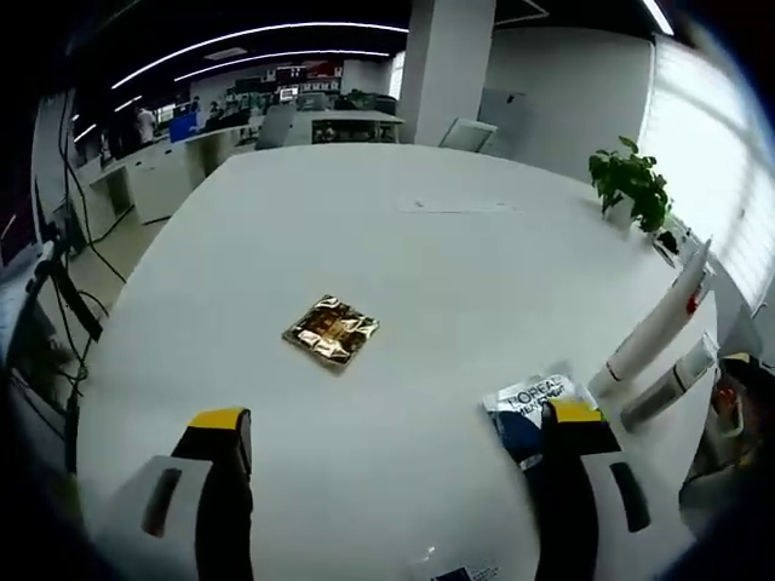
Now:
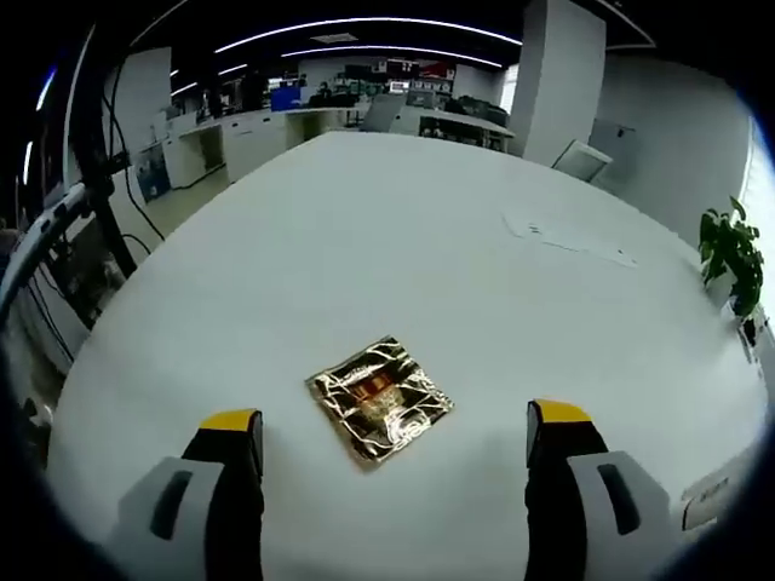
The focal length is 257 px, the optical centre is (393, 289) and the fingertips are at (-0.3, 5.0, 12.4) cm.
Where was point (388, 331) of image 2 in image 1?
[324, 292]
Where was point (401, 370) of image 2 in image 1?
[340, 311]
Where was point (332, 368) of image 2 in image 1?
[296, 323]
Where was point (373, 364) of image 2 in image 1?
[322, 312]
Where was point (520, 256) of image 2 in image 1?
[414, 228]
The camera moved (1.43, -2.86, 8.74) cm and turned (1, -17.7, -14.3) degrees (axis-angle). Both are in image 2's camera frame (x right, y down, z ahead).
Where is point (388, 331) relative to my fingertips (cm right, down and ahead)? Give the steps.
Match in image 1: (324, 292)
Lens distortion: small
Without the rotation = (324, 292) rotated by (-1, 17.7, 14.3) degrees = (405, 289)
Parallax in y = 289 - 331 = -42 px
Pixels from centre = 289 - 289 = 0 px
Depth = (focal length * move down - pixels from centre * move ahead) / parallax = (257 * (-2.86) - 0 * 8.74) / (-42) = (-735.02 - 0) / (-42) = -735.02 / (-42) = 17.5 cm
Right of the camera = (x - centre x) * depth / focal length = (388 - 393) * 17.5 / 257 = -0.3 cm
Down from the camera = (y - centre y) * depth / focal length = (331 - 289) * 17.5 / 257 = 2.9 cm
Offset = (right, down, depth) - fingertips = (-0.3, 2.9, 17.5) - (-0.3, 5.0, 12.4) = (0.0, -2.1, 5.1) cm
Between the fingers? no
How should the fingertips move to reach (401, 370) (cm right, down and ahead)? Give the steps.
Match in image 1: (340, 311)
Lens distortion: small
Without the rotation = (340, 311) rotated by (-1, 17.7, 14.3) degrees = (415, 311)
Parallax in y = 311 - 370 = -59 px
Pixels from centre = 311 - 289 = 22 px
Depth = (focal length * move down - pixels from centre * move ahead) / parallax = (257 * (-2.86) - 22 * 8.74) / (-59) = (-735.02 - 192.28) / (-59) = -927.3 / (-59) = 15.7 cm
Right of the camera ~ 0.5 cm
Down from the camera ~ 5.2 cm
Offset = (right, down, depth) - fingertips = (0.5, 5.2, 15.7) - (-0.3, 5.0, 12.4) = (0.8, 0.2, 3.3) cm
Between the fingers? no
